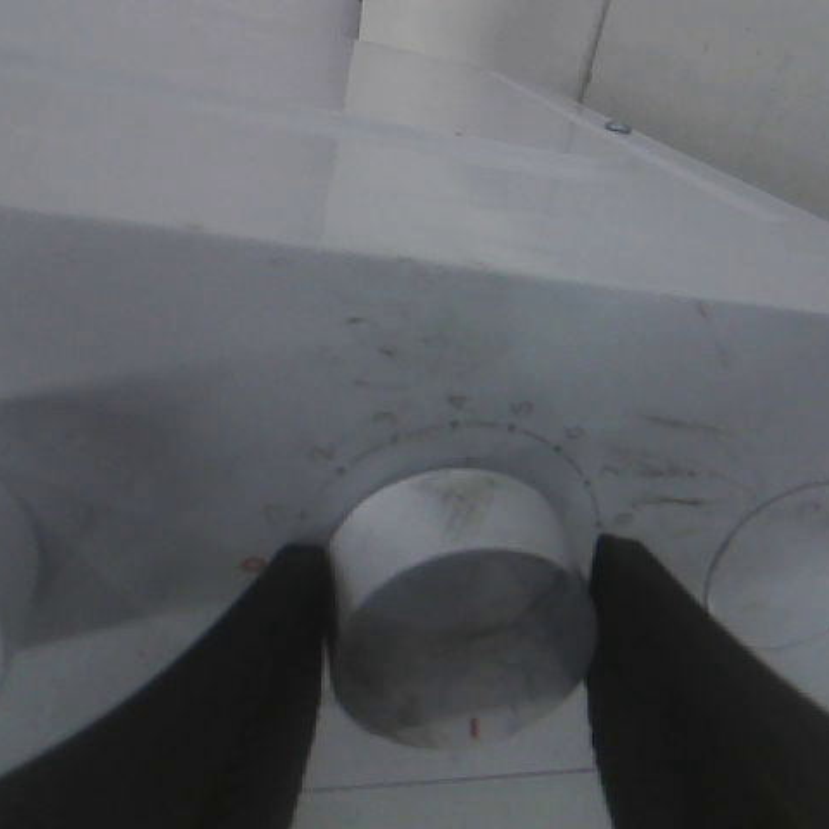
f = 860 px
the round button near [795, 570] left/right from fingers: 5.9 centimeters to the right.
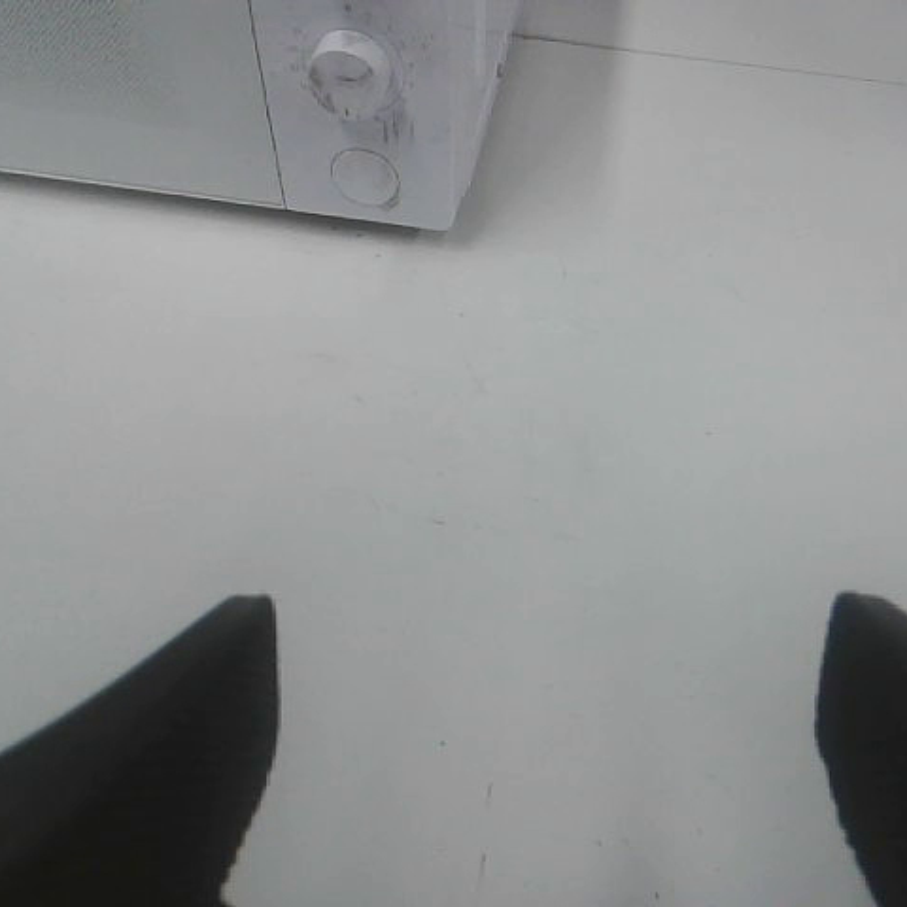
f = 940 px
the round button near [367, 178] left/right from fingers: 8.9 centimeters to the left.
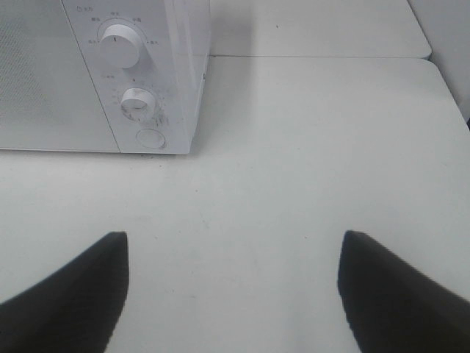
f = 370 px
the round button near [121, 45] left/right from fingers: 9.9 centimeters to the left.
